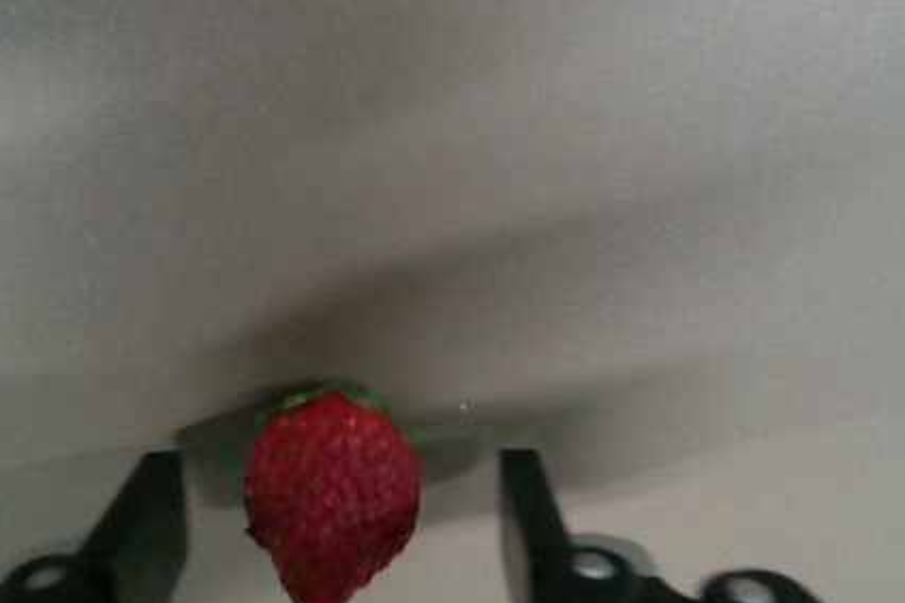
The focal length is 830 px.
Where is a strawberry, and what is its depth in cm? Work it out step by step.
Pixel: (332, 480)
Endpoints: (263, 429), (388, 561)
Span in pixels = sqrt((388 - 263)**2 + (561 - 429)**2) = 182 px
Physical span ~ 3.1 cm
Depth = focal length * physical span / span in pixels = 830 * 3.1 / 182 = 14.1 cm
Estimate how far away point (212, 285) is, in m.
0.142
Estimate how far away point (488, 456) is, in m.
0.161
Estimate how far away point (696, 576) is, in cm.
17.7
